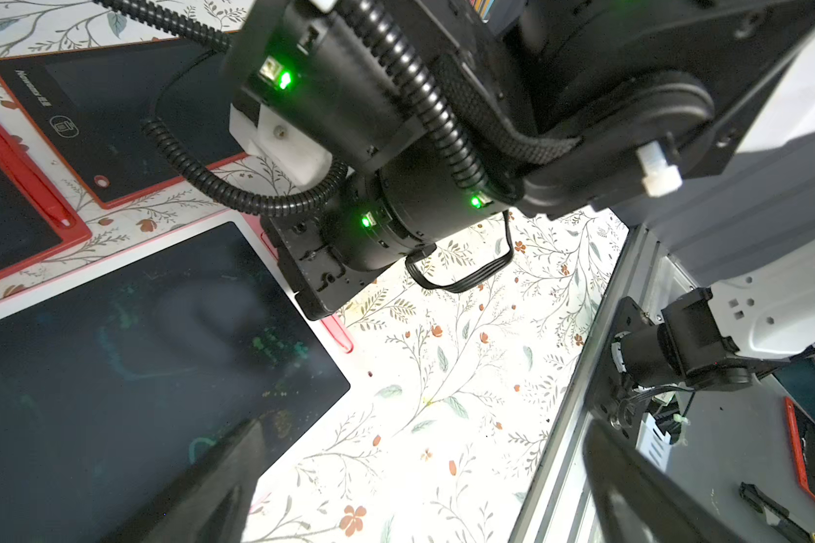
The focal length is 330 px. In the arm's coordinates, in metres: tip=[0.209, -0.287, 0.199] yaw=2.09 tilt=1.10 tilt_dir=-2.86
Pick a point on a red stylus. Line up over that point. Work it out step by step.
Red stylus: pixel (60, 217)
Going straight down, the gripper lands at: (312, 460)
Gap right in the picture ≈ -0.194 m
Gap up in the picture ≈ 0.130 m
Picture right, in the arm's axes = (cos(yaw), sin(yaw)) = (cos(2.09), sin(2.09)) = (-0.496, 0.868)
Picture up, in the arm's axes = (-sin(yaw), cos(yaw)) = (-0.868, -0.496)
Move = gap right · picture right + gap up · picture up = -0.194 · (-0.496, 0.868) + 0.130 · (-0.868, -0.496) = (-0.017, -0.233) m
Goal = tip + move = (0.209, -0.287) + (-0.017, -0.233) = (0.192, -0.520) m
Length of the move = √((-0.017)² + (-0.233)²) = 0.234 m
Lined up before moving (within 0.02 m)? 0.234 ≥ 0.02, so no
